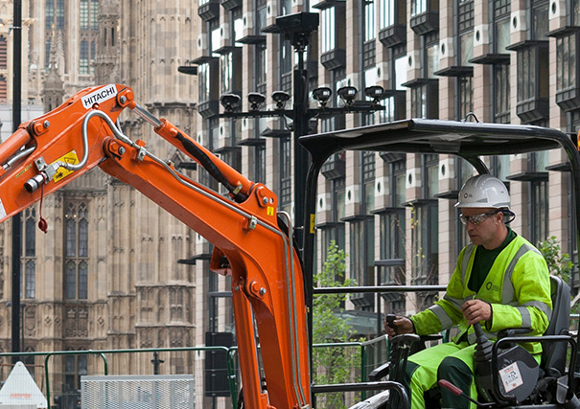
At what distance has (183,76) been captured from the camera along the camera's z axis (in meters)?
79.2

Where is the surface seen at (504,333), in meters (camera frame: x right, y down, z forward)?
(1.01, 0.61, 9.07)

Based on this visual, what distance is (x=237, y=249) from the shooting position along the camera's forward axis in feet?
31.2

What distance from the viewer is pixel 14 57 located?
34.4 meters

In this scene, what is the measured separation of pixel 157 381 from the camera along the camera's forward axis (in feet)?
81.0

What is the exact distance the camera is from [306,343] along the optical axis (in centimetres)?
949

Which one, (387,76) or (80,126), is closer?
(80,126)

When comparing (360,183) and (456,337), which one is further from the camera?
(360,183)

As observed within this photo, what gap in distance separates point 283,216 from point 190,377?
15.5 meters

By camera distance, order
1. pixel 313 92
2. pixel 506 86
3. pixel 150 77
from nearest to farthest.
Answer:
pixel 313 92, pixel 506 86, pixel 150 77

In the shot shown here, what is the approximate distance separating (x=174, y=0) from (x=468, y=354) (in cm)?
7193

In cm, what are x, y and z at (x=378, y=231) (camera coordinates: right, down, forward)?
(255, 78, 5577)

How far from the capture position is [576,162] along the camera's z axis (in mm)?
9598

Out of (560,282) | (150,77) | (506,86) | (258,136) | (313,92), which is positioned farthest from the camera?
(150,77)

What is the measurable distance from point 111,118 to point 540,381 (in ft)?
8.32

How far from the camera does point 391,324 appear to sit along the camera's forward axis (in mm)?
9491

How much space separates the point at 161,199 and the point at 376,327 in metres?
38.5

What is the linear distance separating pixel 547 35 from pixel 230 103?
2690 cm

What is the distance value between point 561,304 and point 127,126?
2426 inches

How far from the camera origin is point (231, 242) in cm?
951

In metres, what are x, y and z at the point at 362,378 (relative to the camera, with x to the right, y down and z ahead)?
(0.72, 1.73, 19.01)

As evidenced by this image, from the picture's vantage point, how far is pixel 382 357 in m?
21.8

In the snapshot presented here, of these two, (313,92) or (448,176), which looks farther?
(448,176)
